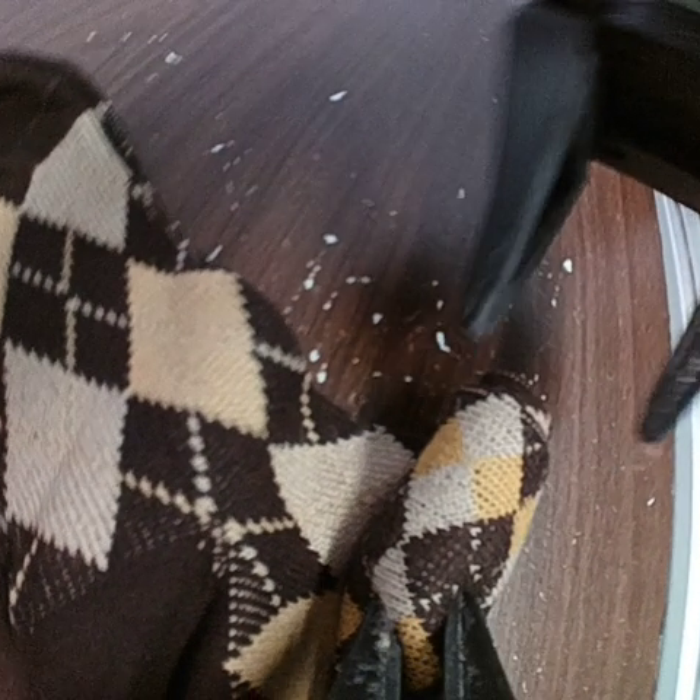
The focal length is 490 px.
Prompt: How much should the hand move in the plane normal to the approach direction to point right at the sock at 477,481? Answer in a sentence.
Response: Move 0.010 m to the right and 0.028 m up.

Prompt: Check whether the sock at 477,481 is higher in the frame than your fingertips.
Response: Yes.

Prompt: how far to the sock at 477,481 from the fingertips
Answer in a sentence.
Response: It measures 0.032 m.

